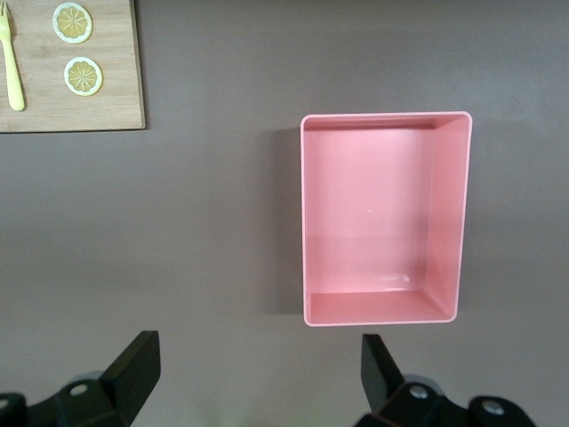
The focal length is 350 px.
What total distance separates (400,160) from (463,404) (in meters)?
0.503

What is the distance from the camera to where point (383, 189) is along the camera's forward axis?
0.595 meters

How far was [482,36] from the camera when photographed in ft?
1.793

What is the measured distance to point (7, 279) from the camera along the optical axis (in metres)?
0.624

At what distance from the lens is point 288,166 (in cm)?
58.7

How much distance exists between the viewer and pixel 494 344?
0.652m

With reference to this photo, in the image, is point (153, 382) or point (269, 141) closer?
point (153, 382)

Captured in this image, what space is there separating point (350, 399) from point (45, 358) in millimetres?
597

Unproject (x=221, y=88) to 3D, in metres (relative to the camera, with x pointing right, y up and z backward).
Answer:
(-0.106, 0.207, -0.562)

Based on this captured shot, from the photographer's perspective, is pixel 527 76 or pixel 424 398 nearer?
pixel 424 398

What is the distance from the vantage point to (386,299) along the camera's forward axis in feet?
1.987

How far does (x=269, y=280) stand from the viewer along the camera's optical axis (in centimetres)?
62.8

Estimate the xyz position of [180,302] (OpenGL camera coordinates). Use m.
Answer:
(-0.197, -0.161, -0.635)

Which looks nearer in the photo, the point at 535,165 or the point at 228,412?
the point at 535,165

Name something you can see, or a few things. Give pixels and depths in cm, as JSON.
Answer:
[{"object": "wooden board", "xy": [89, 111], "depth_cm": 55.7}, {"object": "salmon-pink bin", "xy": [451, 223], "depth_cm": 54.7}]

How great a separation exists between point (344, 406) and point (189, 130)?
60.0cm

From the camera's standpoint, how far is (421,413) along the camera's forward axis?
0.310 ft

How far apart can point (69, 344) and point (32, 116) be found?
0.418m
